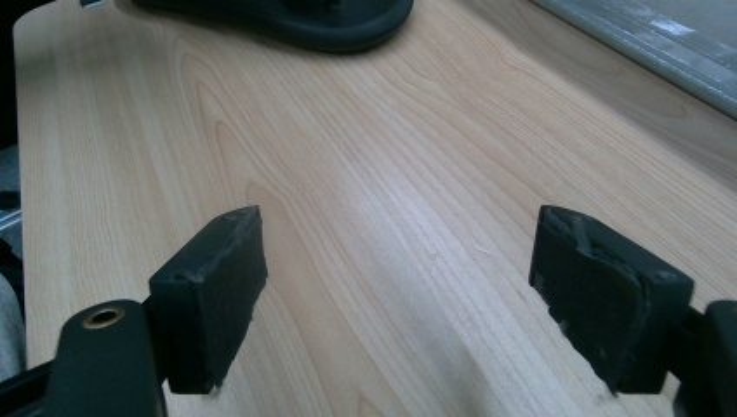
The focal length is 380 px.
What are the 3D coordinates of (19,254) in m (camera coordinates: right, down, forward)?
(-0.217, 0.029, 0.234)

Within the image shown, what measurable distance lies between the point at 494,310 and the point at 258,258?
4.39 inches

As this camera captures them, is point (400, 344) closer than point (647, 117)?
Yes

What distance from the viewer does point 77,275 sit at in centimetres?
19.6

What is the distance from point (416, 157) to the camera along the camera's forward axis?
210 mm

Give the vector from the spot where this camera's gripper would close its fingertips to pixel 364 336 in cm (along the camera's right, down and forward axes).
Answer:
(-1.0, 4.9, 5.0)

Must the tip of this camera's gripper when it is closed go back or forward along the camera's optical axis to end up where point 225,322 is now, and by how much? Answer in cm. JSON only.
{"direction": "back", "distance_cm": 3.9}

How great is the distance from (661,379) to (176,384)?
89 mm

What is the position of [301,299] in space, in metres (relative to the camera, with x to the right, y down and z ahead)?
(-0.030, 0.042, 0.174)

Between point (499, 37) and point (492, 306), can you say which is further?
point (499, 37)

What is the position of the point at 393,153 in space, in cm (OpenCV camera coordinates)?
(1.5, -3.1, 21.3)

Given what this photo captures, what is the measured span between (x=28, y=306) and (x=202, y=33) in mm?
223

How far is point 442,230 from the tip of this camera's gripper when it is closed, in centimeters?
7.8

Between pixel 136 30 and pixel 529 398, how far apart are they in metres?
0.380

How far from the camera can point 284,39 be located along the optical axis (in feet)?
0.904

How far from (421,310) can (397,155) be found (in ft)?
0.289

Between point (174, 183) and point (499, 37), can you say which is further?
point (499, 37)

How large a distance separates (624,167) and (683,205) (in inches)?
1.20

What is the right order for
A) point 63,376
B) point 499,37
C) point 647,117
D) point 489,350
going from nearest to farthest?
point 63,376 < point 489,350 < point 647,117 < point 499,37

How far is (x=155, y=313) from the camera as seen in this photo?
6.6 cm

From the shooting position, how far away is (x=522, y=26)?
260mm

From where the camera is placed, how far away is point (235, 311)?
78mm

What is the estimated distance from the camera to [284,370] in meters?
0.159

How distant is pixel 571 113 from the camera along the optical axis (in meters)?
0.214

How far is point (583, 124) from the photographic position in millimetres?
209

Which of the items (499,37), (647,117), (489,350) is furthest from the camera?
(499,37)

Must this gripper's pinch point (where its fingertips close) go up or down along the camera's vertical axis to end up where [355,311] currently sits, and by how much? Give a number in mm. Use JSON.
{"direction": "down", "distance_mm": 40}
